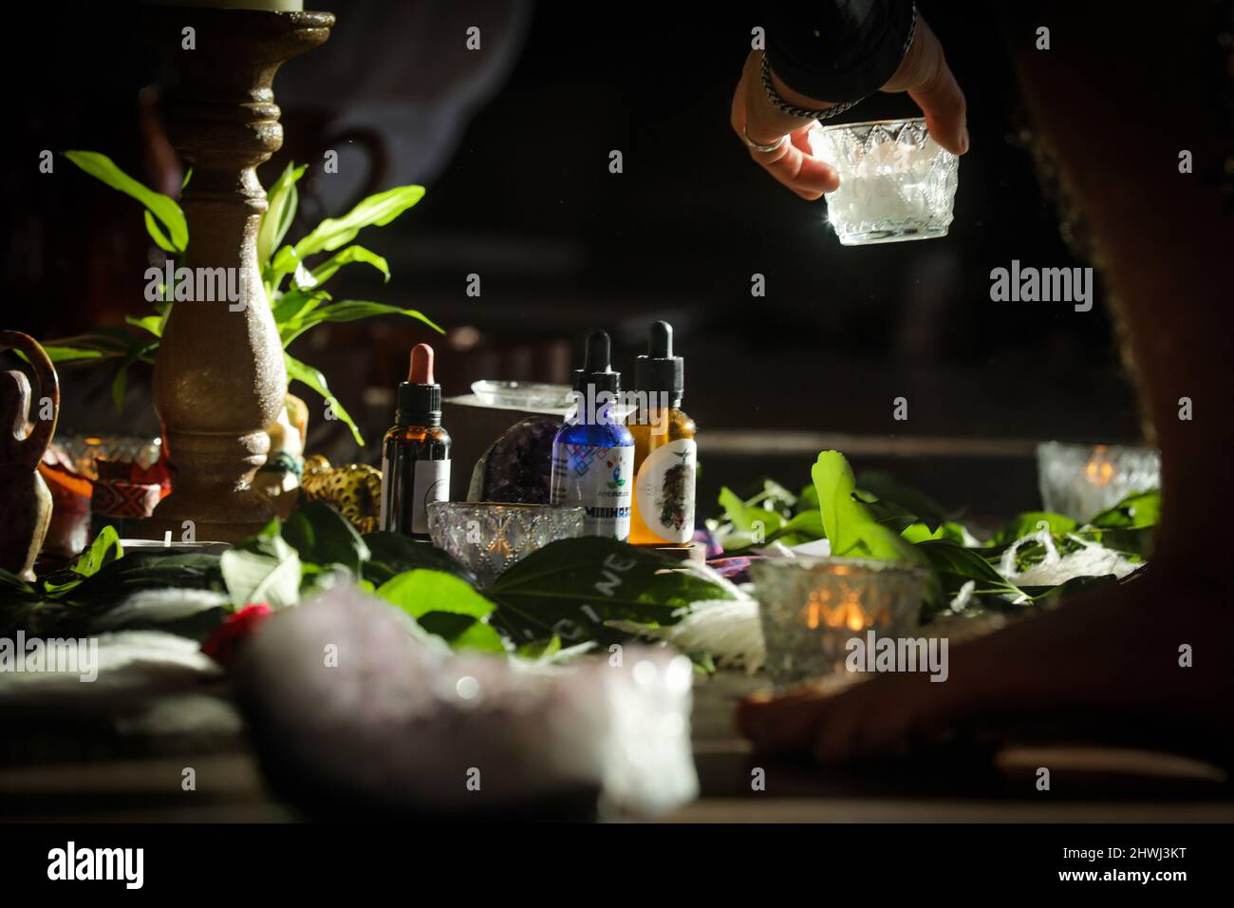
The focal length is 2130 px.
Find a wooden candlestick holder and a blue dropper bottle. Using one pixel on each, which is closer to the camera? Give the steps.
Wooden candlestick holder: pixel (225, 226), depth: about 116.1 cm
Blue dropper bottle: pixel (595, 450), depth: about 104.6 cm
Depths: 104.6 < 116.1
Answer: blue dropper bottle
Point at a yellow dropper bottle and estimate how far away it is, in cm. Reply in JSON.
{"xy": [663, 447], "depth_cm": 107.7}
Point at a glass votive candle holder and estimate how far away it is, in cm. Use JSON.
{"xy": [830, 611], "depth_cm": 83.9}
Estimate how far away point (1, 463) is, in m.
1.007
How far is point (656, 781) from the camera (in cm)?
72.5
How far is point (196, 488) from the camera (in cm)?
116.2
